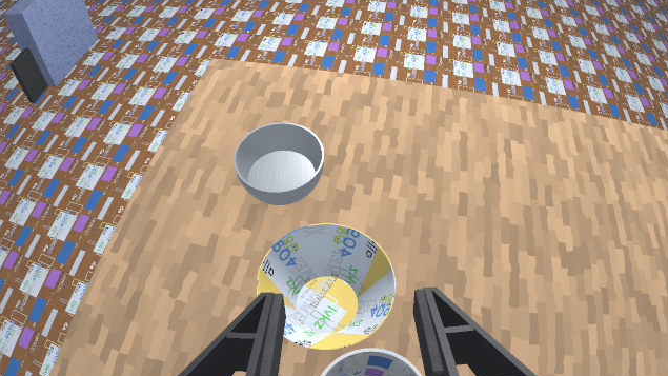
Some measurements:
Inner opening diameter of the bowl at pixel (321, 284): 126 mm
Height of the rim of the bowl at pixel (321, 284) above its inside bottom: 56 mm
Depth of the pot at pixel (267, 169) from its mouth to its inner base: 40 mm
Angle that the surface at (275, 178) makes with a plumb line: 90 deg
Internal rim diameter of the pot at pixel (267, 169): 102 mm
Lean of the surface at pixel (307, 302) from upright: 90 deg
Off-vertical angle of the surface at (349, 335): 29 deg
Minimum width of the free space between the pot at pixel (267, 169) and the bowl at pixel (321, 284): 61 mm
